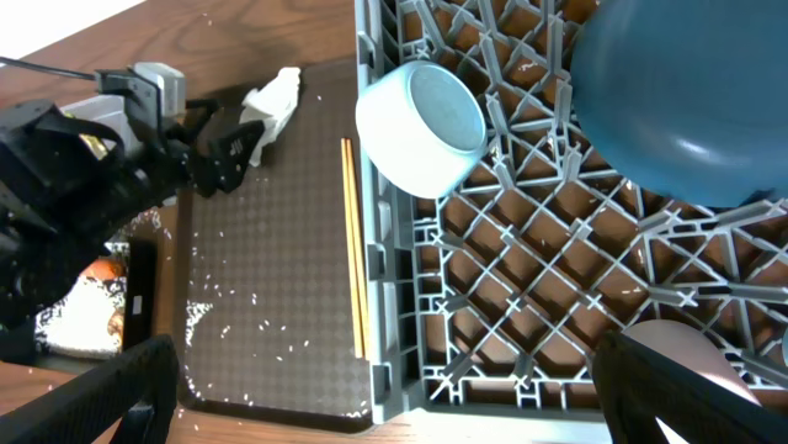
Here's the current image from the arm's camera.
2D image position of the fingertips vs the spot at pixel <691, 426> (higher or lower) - higher
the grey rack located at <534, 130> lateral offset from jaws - 13.4 cm to the right
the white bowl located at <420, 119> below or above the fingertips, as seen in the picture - above
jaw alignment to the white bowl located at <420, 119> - 2.1 cm to the right, then 1.6 cm up
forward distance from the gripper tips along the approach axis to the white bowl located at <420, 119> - 23.0 cm
